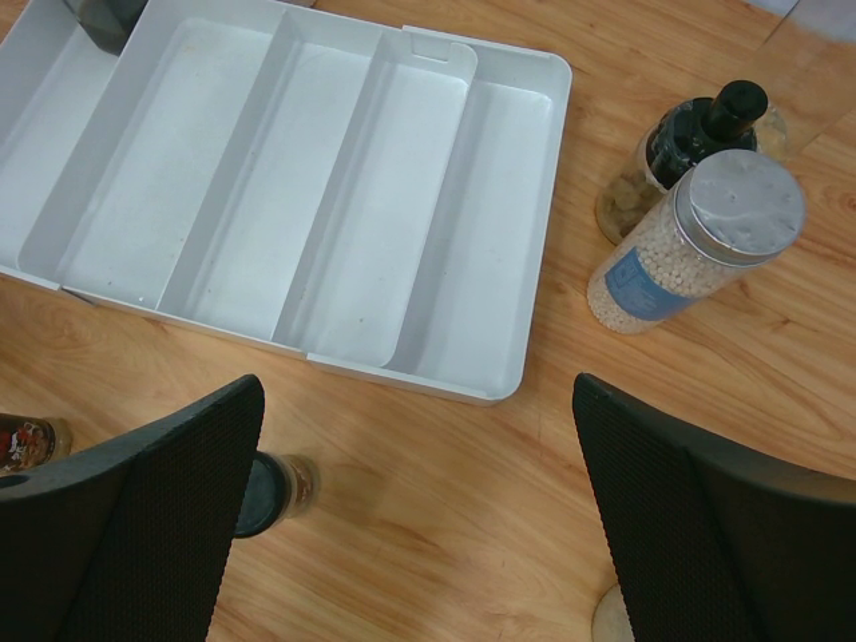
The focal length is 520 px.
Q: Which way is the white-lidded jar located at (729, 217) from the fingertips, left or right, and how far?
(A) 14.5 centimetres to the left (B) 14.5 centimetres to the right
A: B
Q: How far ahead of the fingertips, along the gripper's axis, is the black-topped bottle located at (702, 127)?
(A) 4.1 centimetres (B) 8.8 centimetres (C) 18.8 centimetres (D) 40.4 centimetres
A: C
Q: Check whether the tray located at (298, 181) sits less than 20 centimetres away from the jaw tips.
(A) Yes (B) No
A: B
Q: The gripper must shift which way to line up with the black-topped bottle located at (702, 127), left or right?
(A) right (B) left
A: A
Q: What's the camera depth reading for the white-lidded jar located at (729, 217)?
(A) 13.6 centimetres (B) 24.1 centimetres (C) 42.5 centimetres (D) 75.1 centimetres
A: B
